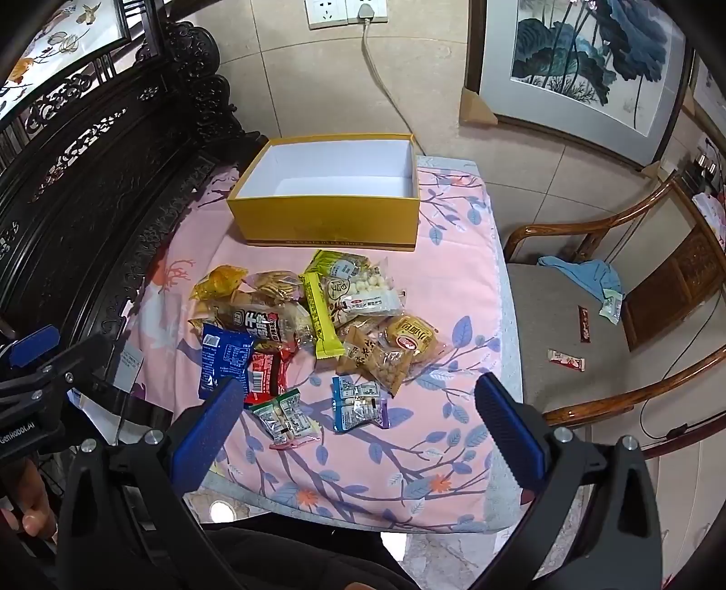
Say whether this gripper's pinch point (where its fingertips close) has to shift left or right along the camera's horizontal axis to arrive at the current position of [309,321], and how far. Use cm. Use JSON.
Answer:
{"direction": "left", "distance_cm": 7.1}

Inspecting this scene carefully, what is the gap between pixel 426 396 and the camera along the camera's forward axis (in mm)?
355

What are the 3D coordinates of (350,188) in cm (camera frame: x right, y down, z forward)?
(-2.2, -24.2, 58.8)

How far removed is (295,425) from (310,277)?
20.5cm

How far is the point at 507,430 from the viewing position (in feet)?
0.26

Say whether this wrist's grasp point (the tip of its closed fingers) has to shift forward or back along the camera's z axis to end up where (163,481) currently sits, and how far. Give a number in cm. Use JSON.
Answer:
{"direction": "back", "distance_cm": 8.5}

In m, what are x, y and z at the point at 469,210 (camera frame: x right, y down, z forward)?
(0.228, -0.182, 0.535)

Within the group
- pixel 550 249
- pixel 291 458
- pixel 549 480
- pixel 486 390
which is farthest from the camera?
pixel 550 249

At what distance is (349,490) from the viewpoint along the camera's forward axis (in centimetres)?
28.6

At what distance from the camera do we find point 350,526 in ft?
0.87

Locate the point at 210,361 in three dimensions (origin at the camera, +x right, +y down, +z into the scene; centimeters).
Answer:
(-21.6, 9.2, 35.2)

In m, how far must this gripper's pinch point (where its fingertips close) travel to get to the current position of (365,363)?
0.22

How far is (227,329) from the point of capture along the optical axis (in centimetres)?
39.1

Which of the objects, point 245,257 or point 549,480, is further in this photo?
point 245,257

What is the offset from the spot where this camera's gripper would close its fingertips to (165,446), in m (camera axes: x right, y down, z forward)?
(-0.058, 0.007, -0.071)

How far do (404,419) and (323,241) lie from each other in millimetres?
325

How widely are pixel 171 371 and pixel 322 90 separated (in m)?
0.69

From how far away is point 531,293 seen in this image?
0.70 m

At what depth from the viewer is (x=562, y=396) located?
535 millimetres

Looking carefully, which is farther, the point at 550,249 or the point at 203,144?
the point at 550,249

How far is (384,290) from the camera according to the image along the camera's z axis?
14.85 inches

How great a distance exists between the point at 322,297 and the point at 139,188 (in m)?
0.49

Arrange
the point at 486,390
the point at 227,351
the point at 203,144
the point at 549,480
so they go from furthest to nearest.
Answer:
the point at 203,144 → the point at 227,351 → the point at 486,390 → the point at 549,480

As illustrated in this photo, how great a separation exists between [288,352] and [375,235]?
23.7 cm

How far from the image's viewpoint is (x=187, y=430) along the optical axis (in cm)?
6.7

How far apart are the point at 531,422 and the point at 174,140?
790mm

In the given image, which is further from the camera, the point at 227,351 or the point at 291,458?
the point at 227,351
